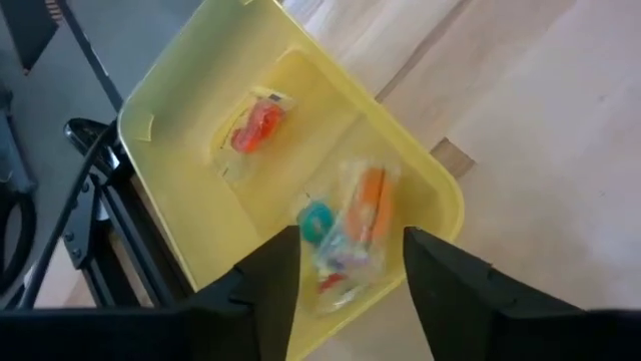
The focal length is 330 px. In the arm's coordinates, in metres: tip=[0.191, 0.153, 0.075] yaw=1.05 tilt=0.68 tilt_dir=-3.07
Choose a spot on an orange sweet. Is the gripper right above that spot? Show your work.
Orange sweet: pixel (366, 205)
Where the gripper would land: (402, 243)
Error right in the picture ≈ -0.014 m
Error up in the picture ≈ 0.021 m
Picture right, in the arm's axes = (cos(yaw), sin(yaw)) = (cos(1.05), sin(1.05)) = (0.498, 0.867)
Picture up, in the arm's axes = (-sin(yaw), cos(yaw)) = (-0.867, 0.498)
Move = error right × picture right + error up × picture up = -0.014 × (0.498, 0.867) + 0.021 × (-0.867, 0.498) = (-0.025, -0.002) m
Goal = tip + move = (0.191, 0.153) + (-0.025, -0.002) = (0.166, 0.151) m
Distance to move = √((-0.025)² + (-0.002)²) = 0.025 m
Lined up (within 0.02 m)? 0.025 ≥ 0.02, so no
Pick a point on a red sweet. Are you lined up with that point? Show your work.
Red sweet: pixel (254, 126)
Where the gripper would land: (402, 243)
Error right in the picture ≈ -0.093 m
Error up in the picture ≈ 0.080 m
Picture right, in the arm's axes = (cos(yaw), sin(yaw)) = (cos(1.05), sin(1.05)) = (0.498, 0.867)
Picture up, in the arm's axes = (-sin(yaw), cos(yaw)) = (-0.867, 0.498)
Move = error right × picture right + error up × picture up = -0.093 × (0.498, 0.867) + 0.080 × (-0.867, 0.498) = (-0.116, -0.041) m
Goal = tip + move = (0.191, 0.153) + (-0.116, -0.041) = (0.075, 0.112) m
Distance to move = √((-0.116)² + (-0.041)²) = 0.123 m
Lined up (within 0.02 m)? 0.123 ≥ 0.02, so no
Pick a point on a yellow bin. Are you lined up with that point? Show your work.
Yellow bin: pixel (190, 110)
Where the gripper would land: (402, 243)
Error right in the picture ≈ -0.137 m
Error up in the picture ≈ 0.093 m
Picture right, in the arm's axes = (cos(yaw), sin(yaw)) = (cos(1.05), sin(1.05)) = (0.498, 0.867)
Picture up, in the arm's axes = (-sin(yaw), cos(yaw)) = (-0.867, 0.498)
Move = error right × picture right + error up × picture up = -0.137 × (0.498, 0.867) + 0.093 × (-0.867, 0.498) = (-0.149, -0.072) m
Goal = tip + move = (0.191, 0.153) + (-0.149, -0.072) = (0.042, 0.081) m
Distance to move = √((-0.149)² + (-0.072)²) = 0.165 m
Lined up (within 0.02 m)? 0.165 ≥ 0.02, so no
